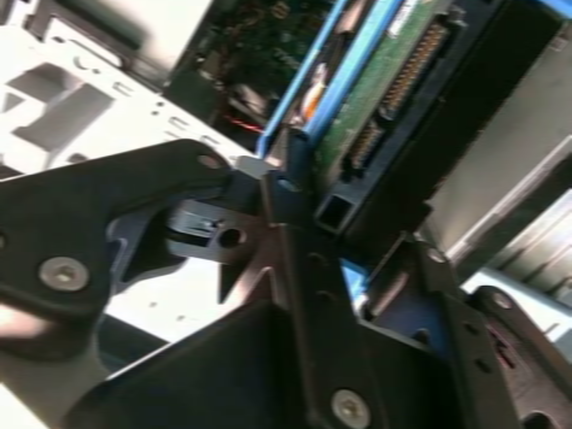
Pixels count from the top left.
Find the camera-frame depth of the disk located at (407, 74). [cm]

11.2

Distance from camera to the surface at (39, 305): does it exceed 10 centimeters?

no

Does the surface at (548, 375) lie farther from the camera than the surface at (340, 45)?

no

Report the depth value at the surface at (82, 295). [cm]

6.9

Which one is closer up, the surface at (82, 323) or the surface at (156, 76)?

surface at (82, 323)

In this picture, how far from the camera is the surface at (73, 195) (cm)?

8.4

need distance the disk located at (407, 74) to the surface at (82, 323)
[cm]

8.8

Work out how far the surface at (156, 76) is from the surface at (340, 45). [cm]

15.9

